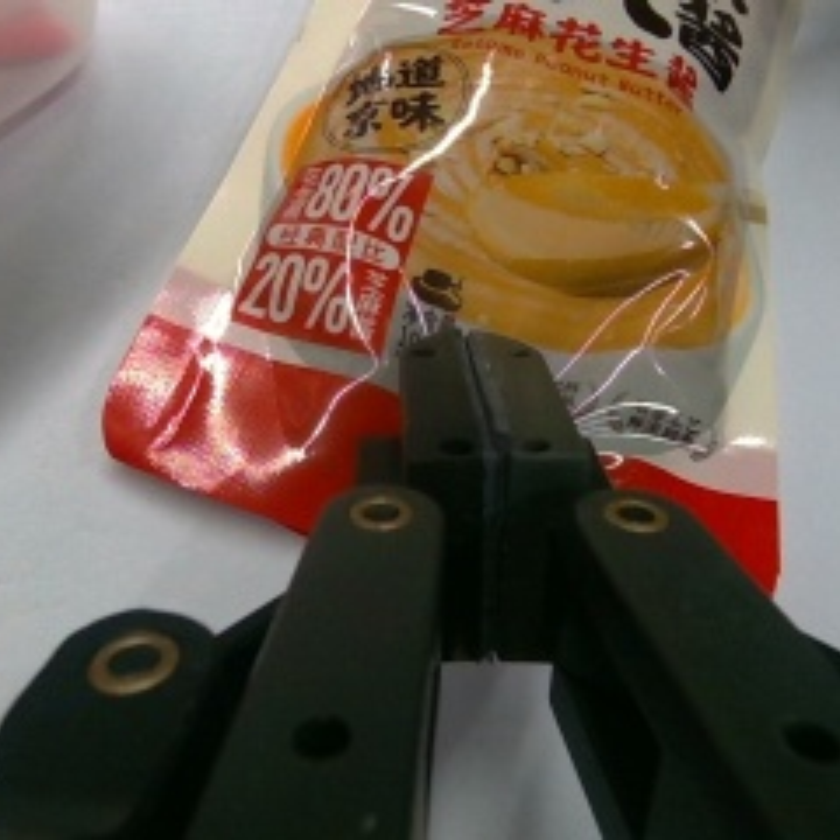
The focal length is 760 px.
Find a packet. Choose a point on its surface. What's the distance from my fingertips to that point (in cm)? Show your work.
Where the fingertips would meet: at (481, 433), depth ~ 11.2 cm
Packet: at (491, 169), depth ~ 11.3 cm
Ahead = object depth - fingertip depth = 11.3 - 11.2 = 0.1 cm
Right of the fingertips ~ 0.2 cm
Down from the fingertips ~ -3.9 cm
Distance = sqrt(ahead**2 + right**2 + down**2) = sqrt(0.1**2 + 0.2**2 + (-3.9)**2) = 3.9 cm
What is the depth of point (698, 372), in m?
0.114
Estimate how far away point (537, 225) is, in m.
0.111
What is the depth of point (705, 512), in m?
0.100
